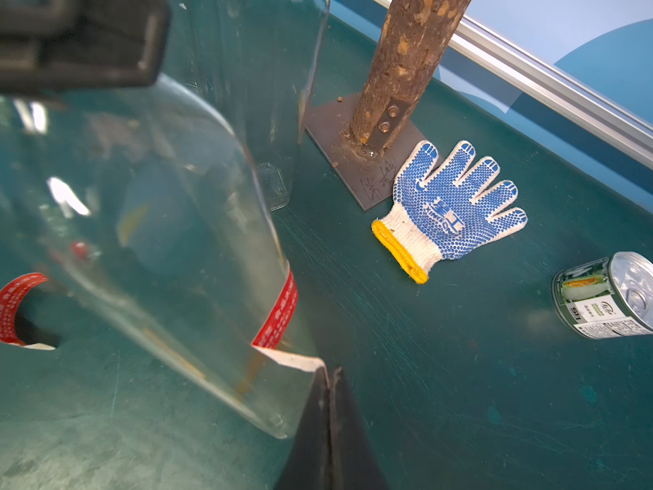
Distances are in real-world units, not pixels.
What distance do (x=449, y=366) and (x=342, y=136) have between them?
0.263 m

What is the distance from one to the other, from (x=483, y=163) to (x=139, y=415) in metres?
0.450

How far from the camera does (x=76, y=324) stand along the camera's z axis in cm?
20.9

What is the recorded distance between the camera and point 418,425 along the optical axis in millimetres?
243

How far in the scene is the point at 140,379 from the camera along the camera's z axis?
207 millimetres

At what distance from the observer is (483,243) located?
32.7 centimetres

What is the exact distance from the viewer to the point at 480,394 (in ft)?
0.872

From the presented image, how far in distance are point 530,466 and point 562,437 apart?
4.8 centimetres

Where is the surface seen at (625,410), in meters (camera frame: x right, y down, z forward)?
(0.310, 0.160, 0.298)

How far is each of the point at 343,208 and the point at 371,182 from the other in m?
0.049

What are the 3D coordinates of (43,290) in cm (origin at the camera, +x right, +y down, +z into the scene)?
(-21.8, 3.3, 21.1)

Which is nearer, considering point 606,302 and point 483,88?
point 606,302

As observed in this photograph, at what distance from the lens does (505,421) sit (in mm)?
262

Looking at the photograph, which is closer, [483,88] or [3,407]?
[3,407]

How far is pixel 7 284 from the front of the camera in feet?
0.643

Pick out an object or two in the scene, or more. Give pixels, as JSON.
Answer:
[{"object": "clear glass bottle", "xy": [135, 237]}]

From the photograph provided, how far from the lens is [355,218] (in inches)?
12.00

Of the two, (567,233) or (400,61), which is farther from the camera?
(567,233)
